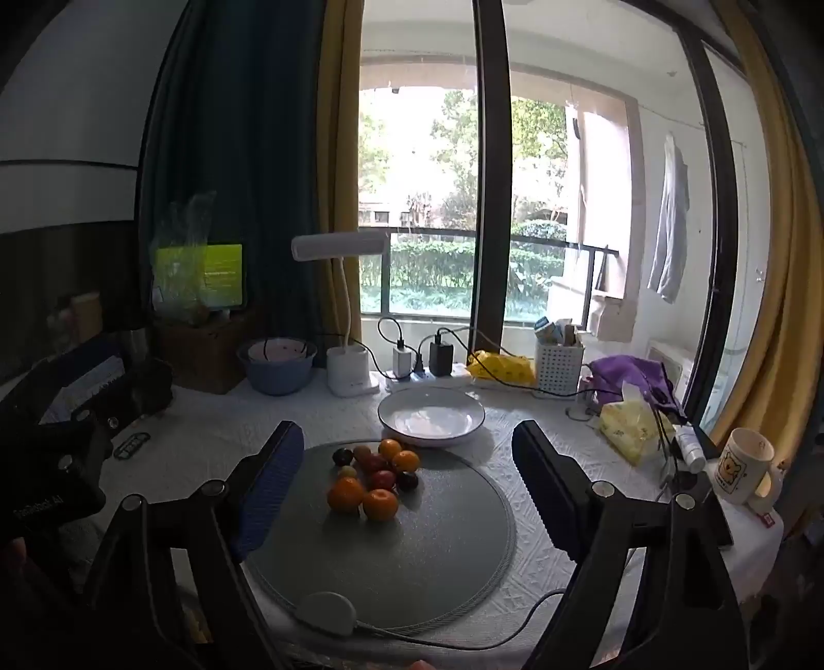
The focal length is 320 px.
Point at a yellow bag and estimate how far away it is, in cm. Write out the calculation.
Position in the image: (510, 368)
Edges: (469, 363), (533, 372)
Apparent size = √((533 - 469)² + (372 - 363)²) = 65 px
Physical size ≈ 13.5 cm
Depth = focal length × physical size / apparent size = 320 × 13.5 / 65 = 66.5 cm
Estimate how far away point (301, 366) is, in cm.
57.3
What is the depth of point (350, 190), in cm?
55.8
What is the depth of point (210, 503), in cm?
6.2
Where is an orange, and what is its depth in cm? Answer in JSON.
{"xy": [379, 503], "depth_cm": 30.3}
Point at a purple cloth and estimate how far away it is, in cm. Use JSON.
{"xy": [611, 370], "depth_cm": 55.0}
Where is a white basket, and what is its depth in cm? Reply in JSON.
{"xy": [556, 364], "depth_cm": 58.1}
